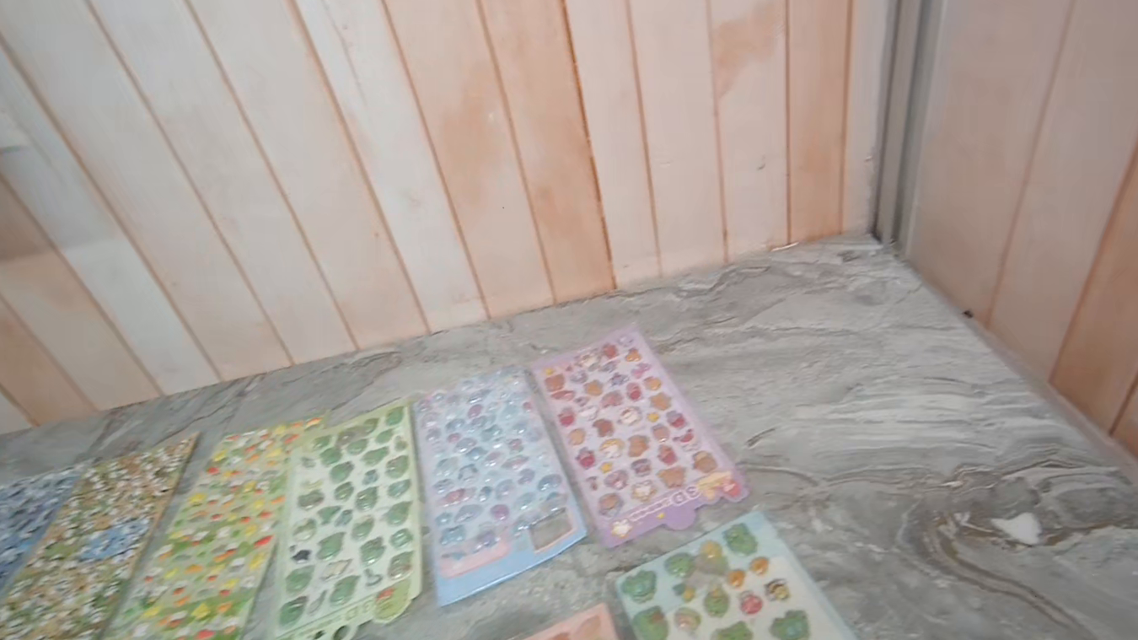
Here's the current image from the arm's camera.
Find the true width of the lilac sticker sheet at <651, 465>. About 0.095 m.
